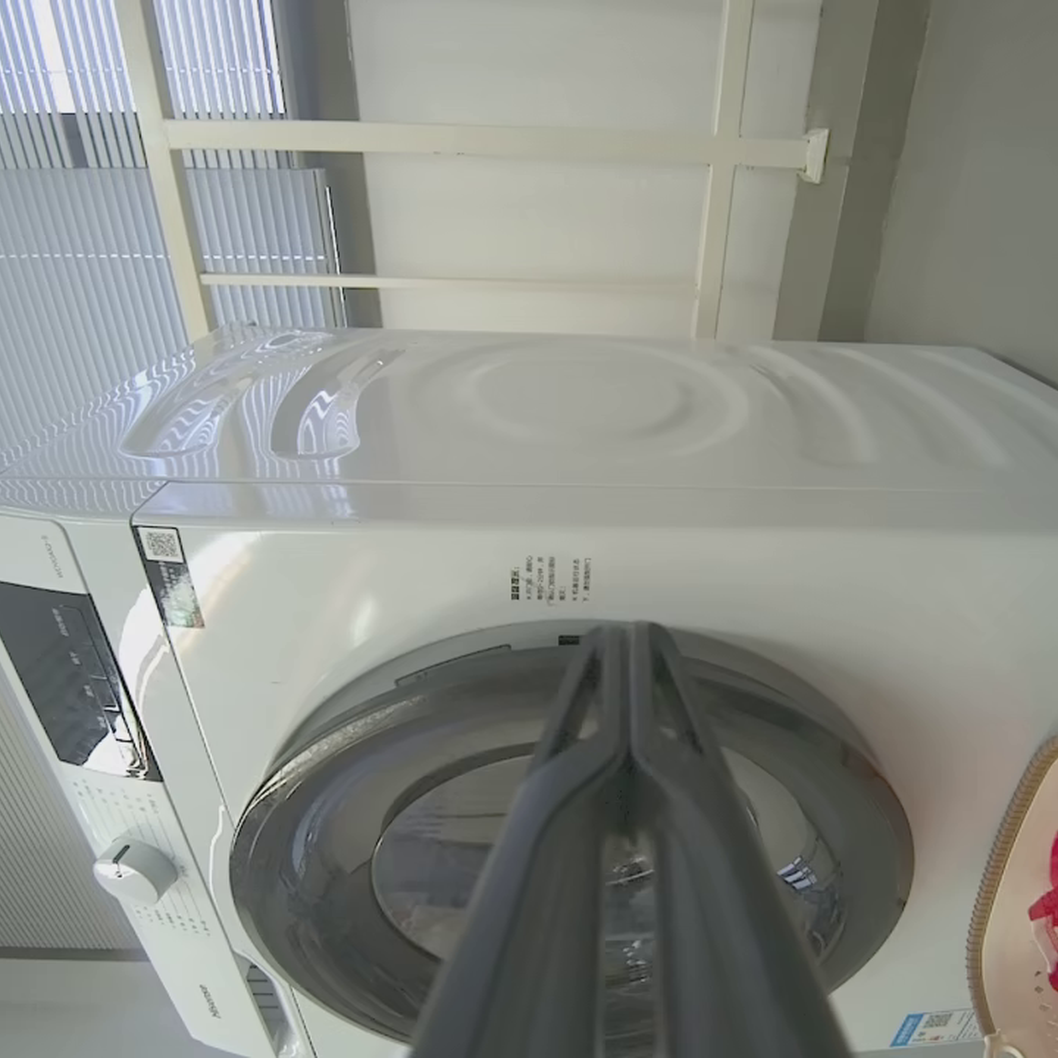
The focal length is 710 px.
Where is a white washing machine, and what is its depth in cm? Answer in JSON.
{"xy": [294, 560], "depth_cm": 37.2}
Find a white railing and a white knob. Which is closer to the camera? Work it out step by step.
White railing: pixel (719, 149), depth: about 92.1 cm
White knob: pixel (138, 872), depth: about 48.0 cm
Depths: 48.0 < 92.1
Answer: white knob
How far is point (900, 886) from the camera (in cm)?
46.1
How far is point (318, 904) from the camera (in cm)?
45.5
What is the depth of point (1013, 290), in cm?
67.0
